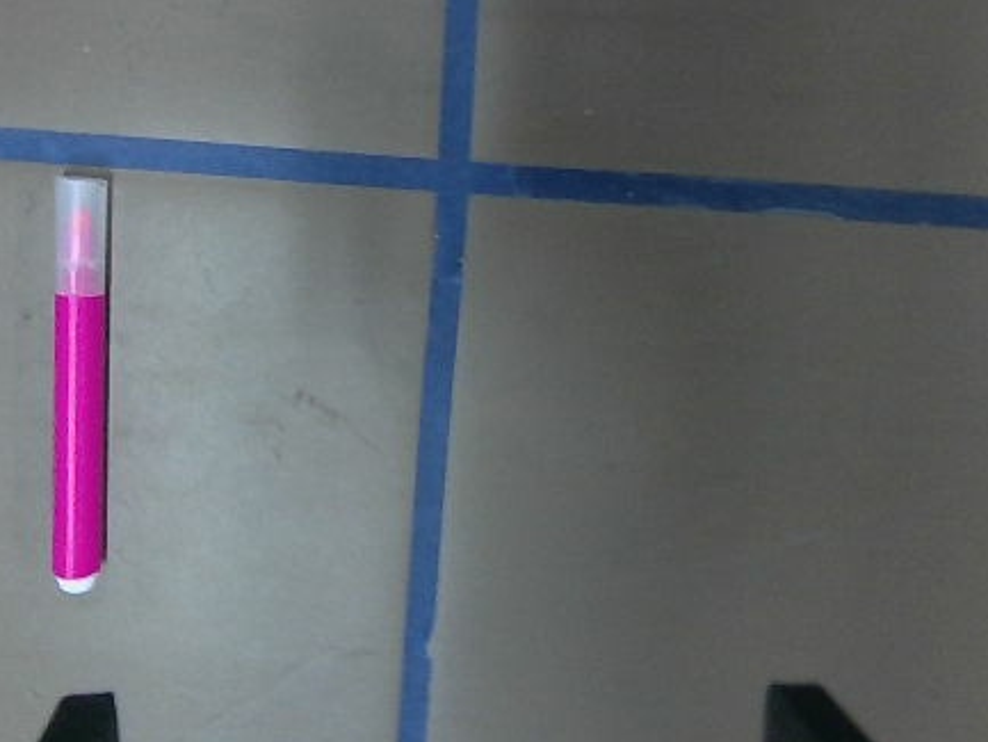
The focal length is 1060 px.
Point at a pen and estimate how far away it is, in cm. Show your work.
Location: (81, 293)
Opposite edges: (79, 592), (82, 177)
Span in pixels = √((82 − 79)² + (592 − 177)²) = 415 px
True span ≈ 13.4 cm
Distance from the camera = focal length × true span ÷ span in pixels = 1060 × 13.4 ÷ 415 = 34.2 cm
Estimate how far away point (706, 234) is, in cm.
33.0
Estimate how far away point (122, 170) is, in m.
0.33
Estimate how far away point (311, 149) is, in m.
0.33
